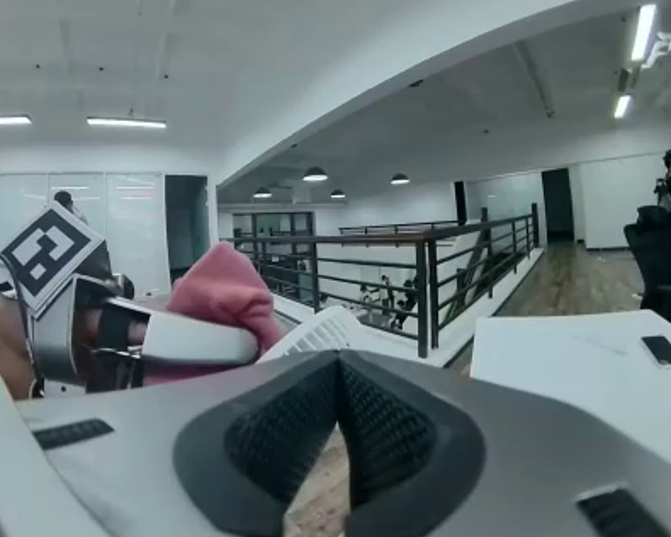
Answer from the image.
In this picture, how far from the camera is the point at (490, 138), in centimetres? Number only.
502.2

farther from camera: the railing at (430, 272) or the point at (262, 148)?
point at (262, 148)

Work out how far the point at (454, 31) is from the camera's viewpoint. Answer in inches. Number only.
41.1

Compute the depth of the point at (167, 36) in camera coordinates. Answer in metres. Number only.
2.083

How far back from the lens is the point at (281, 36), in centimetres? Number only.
227.6

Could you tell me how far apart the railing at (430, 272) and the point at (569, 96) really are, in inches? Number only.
204.5

